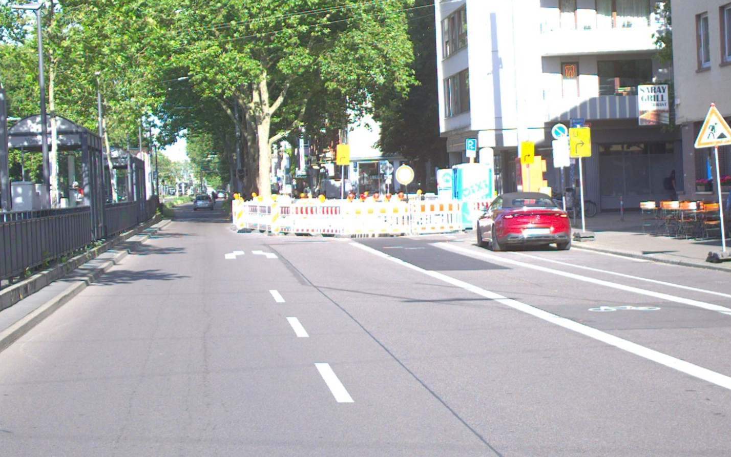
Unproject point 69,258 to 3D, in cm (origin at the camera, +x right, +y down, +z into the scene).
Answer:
(-504, 51, 2991)

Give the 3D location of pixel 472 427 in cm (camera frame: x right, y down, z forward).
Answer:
(71, 131, 1165)

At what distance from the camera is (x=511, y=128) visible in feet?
241

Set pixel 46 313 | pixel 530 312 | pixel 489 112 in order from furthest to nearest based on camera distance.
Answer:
1. pixel 489 112
2. pixel 530 312
3. pixel 46 313

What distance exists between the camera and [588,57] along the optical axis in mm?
73612

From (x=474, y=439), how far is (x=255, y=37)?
69113 millimetres

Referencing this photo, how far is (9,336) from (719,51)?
3057 cm

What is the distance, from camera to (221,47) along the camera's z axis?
79.1m

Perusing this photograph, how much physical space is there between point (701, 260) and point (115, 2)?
12.9 metres

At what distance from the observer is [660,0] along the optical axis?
74228mm

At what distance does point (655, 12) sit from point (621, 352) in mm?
58988

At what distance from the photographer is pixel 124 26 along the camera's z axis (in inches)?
1325

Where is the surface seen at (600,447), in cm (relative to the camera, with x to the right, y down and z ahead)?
(143, 132, 1067)

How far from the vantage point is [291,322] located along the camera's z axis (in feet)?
68.7

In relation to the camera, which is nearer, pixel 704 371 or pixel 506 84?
pixel 704 371

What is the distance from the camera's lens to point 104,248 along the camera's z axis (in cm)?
3930

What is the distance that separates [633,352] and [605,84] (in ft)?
189

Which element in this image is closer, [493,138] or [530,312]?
[530,312]

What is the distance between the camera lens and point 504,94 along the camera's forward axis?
73.4 metres

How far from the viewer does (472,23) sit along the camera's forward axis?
3081 inches

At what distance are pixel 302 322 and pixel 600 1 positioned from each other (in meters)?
54.7

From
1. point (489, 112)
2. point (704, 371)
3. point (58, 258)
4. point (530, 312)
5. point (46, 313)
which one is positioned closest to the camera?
point (704, 371)

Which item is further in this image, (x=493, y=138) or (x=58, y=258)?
(x=493, y=138)
